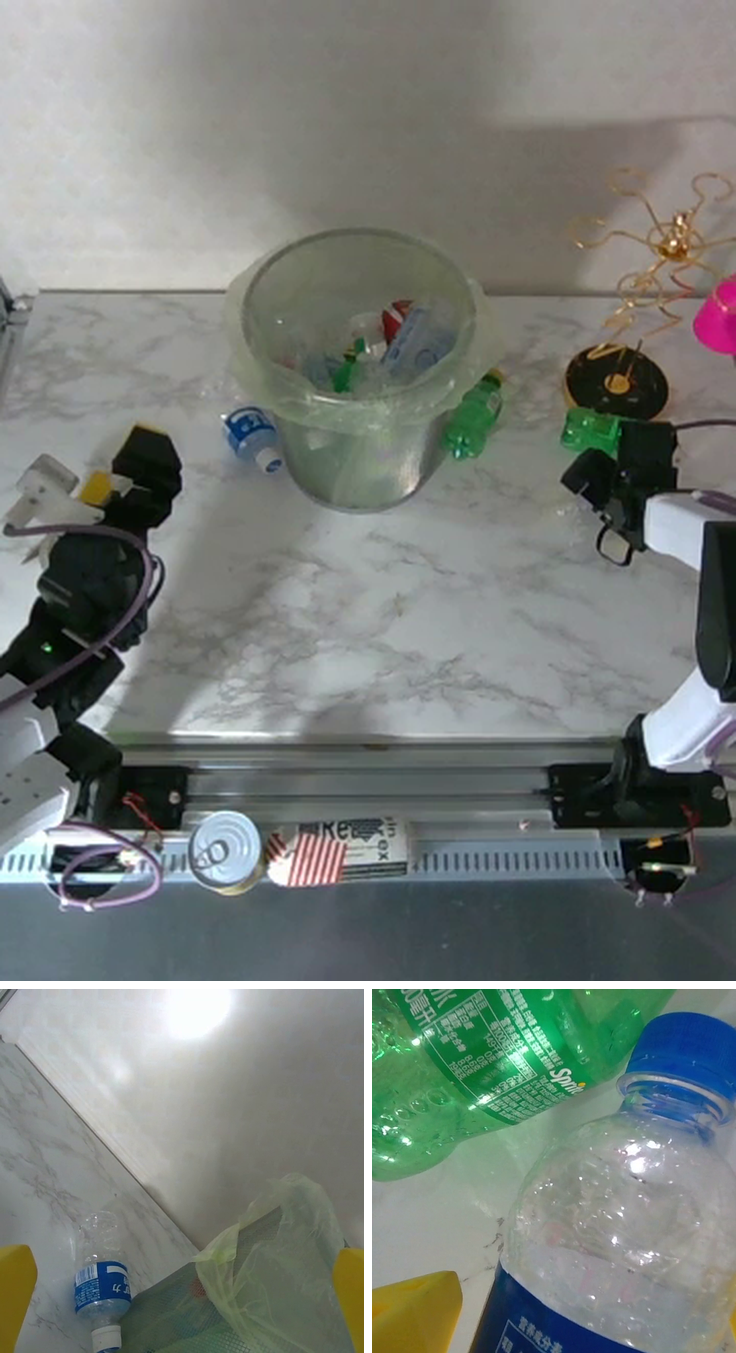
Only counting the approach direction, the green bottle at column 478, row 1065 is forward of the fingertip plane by 0.006 meters.
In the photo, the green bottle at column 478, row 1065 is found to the left of the gripper.
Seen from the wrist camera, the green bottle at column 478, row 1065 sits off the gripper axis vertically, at 0.065 meters up.
